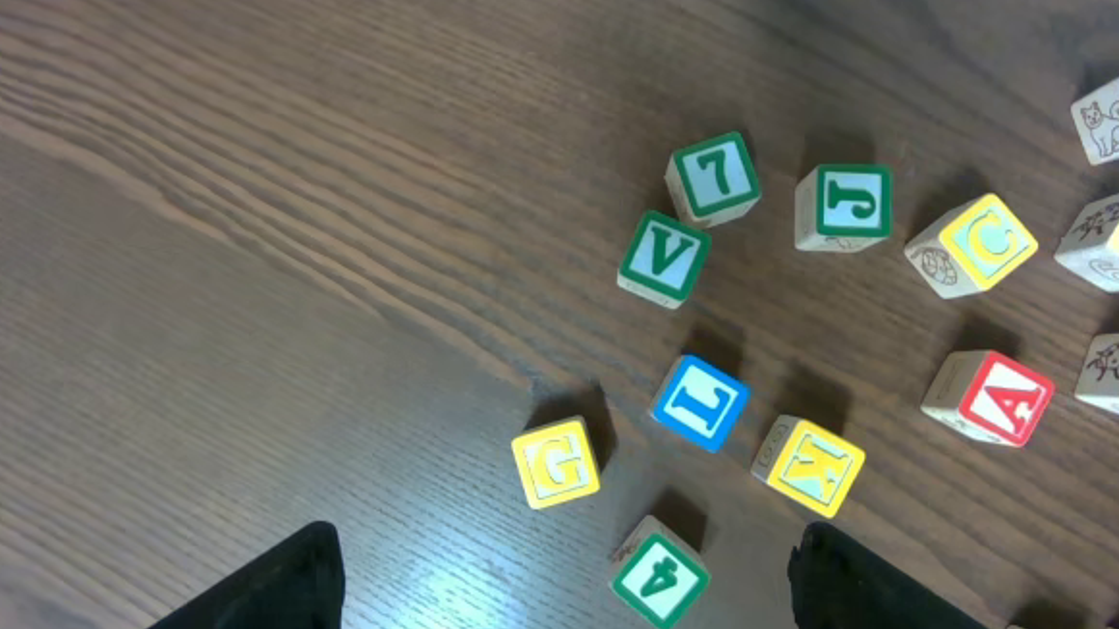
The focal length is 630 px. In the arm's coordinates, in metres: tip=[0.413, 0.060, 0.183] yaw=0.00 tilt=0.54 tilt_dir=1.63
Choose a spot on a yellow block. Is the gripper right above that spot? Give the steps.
Yellow block: at (554, 460)
Where the gripper would land: (573, 455)
Error right in the image ≈ -0.007 m
Error up in the image ≈ -0.002 m
Image right, in the arm's axes = (cos(yaw), sin(yaw)) = (cos(0.00), sin(0.00)) = (1.000, 0.000)
Image up, in the arm's axes = (-sin(yaw), cos(yaw)) = (0.000, 1.000)
Move = error right × image right + error up × image up = -0.007 × (1.000, 0.000) + (-0.002) × (0.000, 1.000) = (-0.007, -0.002) m
Goal = tip + move = (0.413, 0.060) + (-0.007, -0.002) = (0.406, 0.058) m
Distance to move = √((-0.007)² + (-0.002)²) = 0.007 m
Lined up (within 0.02 m)? 0.007 < 0.02, so yes
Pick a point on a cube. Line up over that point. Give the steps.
Cube: at (975, 244)
Where the gripper would land: (573, 455)
Error right in the image ≈ 0.162 m
Error up in the image ≈ 0.085 m
Image right, in the arm's axes = (cos(yaw), sin(yaw)) = (cos(0.00), sin(0.00)) = (1.000, 0.000)
Image up, in the arm's axes = (-sin(yaw), cos(yaw)) = (0.000, 1.000)
Move = error right × image right + error up × image up = 0.162 × (1.000, 0.000) + 0.085 × (0.000, 1.000) = (0.162, 0.085) m
Goal = tip + move = (0.413, 0.060) + (0.162, 0.085) = (0.575, 0.145) m
Distance to move = √(0.162² + 0.085²) = 0.183 m
Lined up to begin with (within 0.02 m)? 0.183 ≥ 0.02, so no
